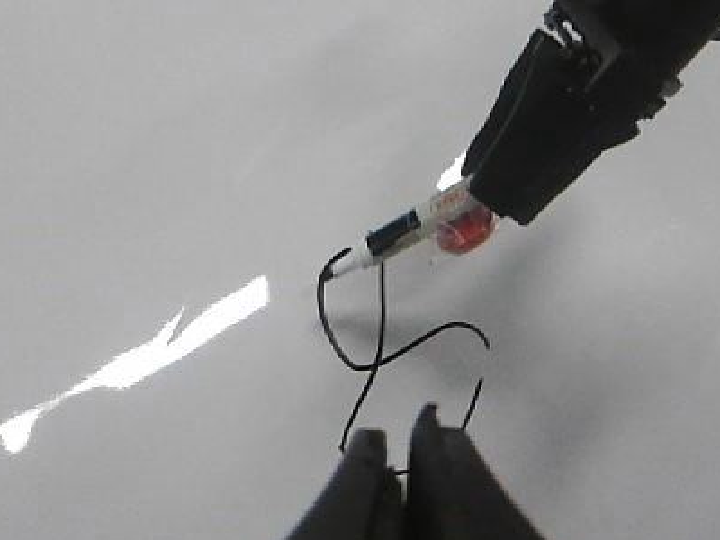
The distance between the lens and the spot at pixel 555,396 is nineteen inches.
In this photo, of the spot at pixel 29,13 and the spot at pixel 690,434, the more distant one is the spot at pixel 690,434.
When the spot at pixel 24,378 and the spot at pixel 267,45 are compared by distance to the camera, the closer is the spot at pixel 24,378.
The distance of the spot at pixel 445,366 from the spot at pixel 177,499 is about six inches.
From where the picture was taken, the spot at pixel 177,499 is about sixteen inches away.
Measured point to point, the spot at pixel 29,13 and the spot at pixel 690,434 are sixteen inches apart.
